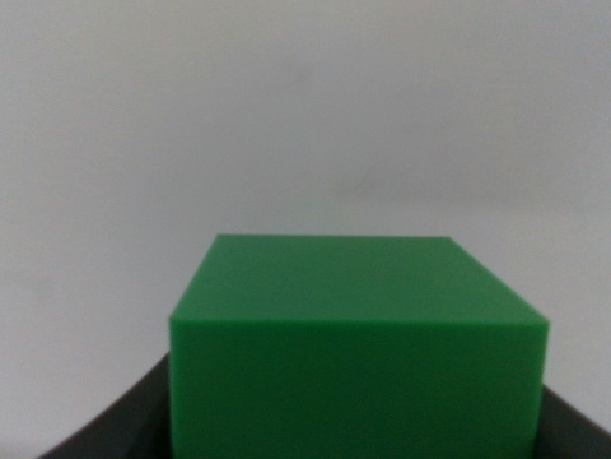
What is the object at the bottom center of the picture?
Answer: A green block
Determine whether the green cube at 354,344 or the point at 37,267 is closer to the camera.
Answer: The green cube at 354,344.
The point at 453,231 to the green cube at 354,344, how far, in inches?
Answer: Approximately 4.5 in.
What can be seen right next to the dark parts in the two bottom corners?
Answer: A green block sits between the dark parts on the left and right.
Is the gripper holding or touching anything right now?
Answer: It looks like a green block is between the dark gripper fingers, though whether they are gripping it firmly isn't clear.
